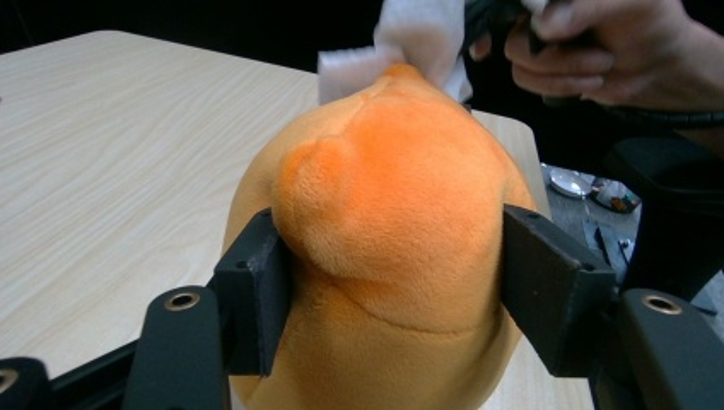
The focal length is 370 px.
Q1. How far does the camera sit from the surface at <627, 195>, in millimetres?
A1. Looks like 1524 millimetres.

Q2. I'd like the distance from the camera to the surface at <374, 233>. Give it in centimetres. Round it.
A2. Maybe 8 centimetres.

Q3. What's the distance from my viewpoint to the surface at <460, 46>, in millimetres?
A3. That's 138 millimetres.

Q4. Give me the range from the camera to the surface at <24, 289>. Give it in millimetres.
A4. The depth is 193 millimetres.

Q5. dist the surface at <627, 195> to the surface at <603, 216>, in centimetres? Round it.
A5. Just about 17 centimetres.

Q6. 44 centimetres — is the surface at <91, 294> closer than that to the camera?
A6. yes

